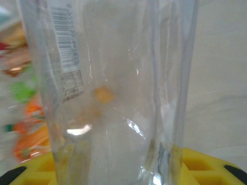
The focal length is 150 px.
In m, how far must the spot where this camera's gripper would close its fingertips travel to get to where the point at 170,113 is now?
0.17

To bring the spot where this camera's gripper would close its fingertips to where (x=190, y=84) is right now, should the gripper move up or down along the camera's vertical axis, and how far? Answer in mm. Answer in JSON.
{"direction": "up", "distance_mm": 50}

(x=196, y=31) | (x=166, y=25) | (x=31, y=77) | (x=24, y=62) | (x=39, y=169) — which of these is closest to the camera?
(x=39, y=169)

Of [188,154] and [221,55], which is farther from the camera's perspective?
[221,55]

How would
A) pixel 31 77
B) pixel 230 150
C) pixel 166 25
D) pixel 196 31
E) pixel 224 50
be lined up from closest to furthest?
pixel 230 150 → pixel 224 50 → pixel 196 31 → pixel 166 25 → pixel 31 77

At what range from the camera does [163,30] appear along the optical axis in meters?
0.27

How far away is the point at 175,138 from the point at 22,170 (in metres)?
0.22

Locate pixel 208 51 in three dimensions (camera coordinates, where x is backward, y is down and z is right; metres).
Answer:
(-0.238, -0.066, 0.138)

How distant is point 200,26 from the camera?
0.820 ft

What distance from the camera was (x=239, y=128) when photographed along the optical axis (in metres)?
0.21

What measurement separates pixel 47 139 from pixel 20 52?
0.21m

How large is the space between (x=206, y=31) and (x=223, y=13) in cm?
3.6

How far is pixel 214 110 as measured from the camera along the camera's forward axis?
221 mm

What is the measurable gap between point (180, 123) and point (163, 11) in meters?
0.20

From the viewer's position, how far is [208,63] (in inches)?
9.26

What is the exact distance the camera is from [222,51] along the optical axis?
231 mm

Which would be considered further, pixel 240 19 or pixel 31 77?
pixel 31 77

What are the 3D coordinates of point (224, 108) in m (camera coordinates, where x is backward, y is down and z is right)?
(-0.217, 0.023, 0.148)

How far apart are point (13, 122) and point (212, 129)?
0.39 metres

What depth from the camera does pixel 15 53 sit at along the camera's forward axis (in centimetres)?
33.1

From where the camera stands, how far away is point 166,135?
0.785 ft

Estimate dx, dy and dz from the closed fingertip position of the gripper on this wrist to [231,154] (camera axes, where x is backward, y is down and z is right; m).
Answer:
(-0.111, 0.048, 0.147)

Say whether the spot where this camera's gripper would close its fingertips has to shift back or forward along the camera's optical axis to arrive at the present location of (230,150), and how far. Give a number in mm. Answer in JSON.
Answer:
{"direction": "forward", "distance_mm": 112}

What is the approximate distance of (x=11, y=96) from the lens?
0.31 metres

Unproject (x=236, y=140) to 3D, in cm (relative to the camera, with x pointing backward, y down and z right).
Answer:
(-20.4, 6.4, 15.7)

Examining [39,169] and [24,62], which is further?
[24,62]

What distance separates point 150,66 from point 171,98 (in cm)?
6.9
